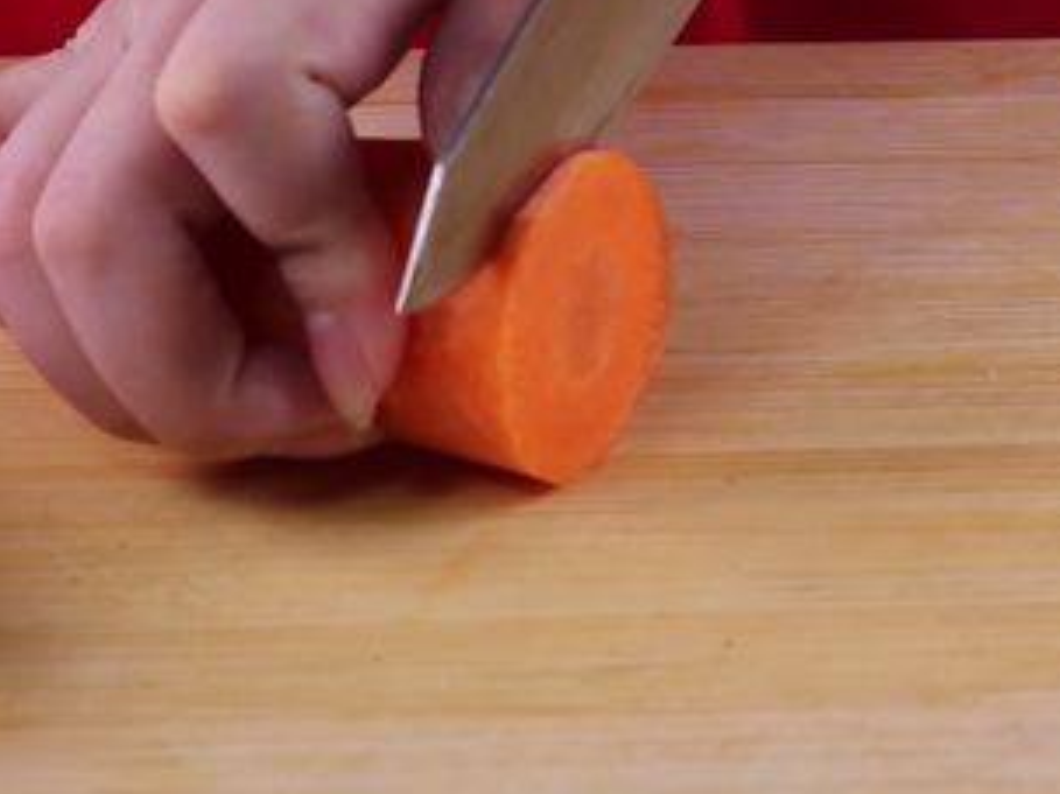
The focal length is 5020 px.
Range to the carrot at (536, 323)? 598 millimeters.
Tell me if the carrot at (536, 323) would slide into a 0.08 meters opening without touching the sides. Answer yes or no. Yes.
